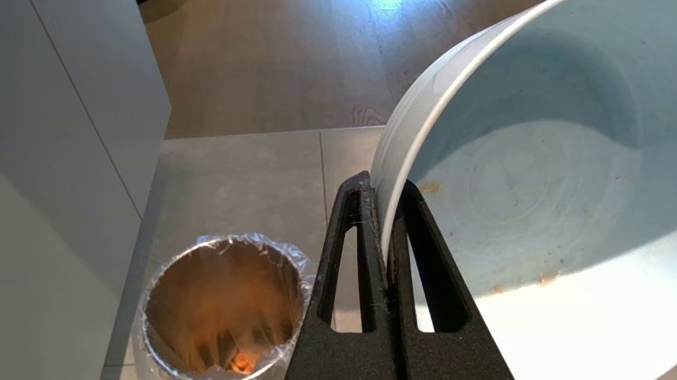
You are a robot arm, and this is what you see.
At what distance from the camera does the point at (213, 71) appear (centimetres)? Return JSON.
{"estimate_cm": 141.4}
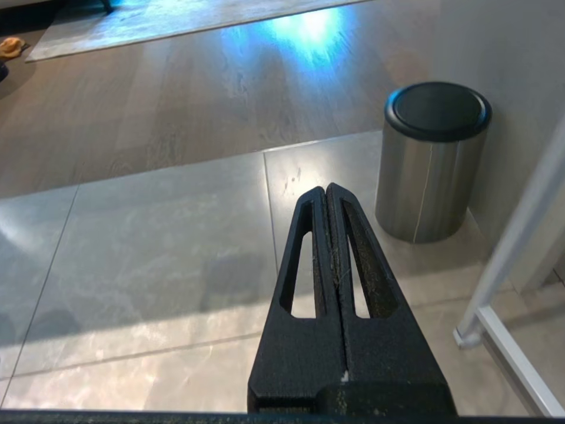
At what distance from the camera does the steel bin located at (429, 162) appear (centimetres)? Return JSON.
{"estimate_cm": 72.3}
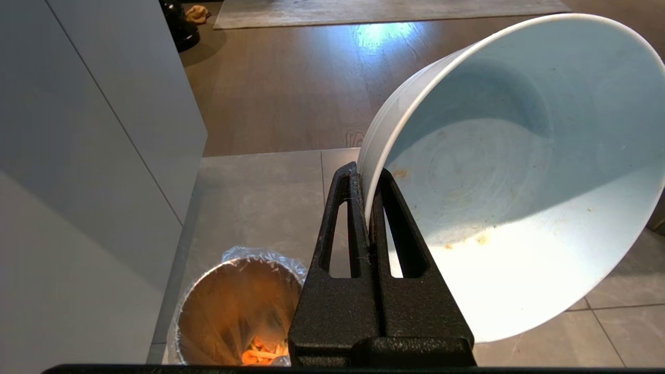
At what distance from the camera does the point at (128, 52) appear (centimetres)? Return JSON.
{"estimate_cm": 62.7}
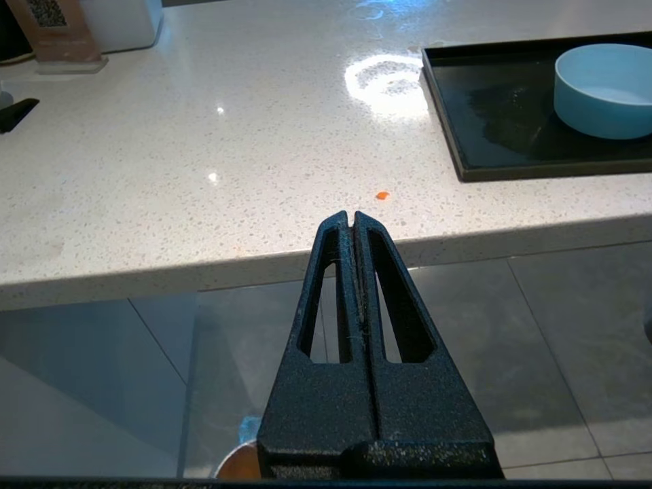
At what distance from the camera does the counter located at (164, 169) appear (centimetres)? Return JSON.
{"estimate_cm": 46.6}
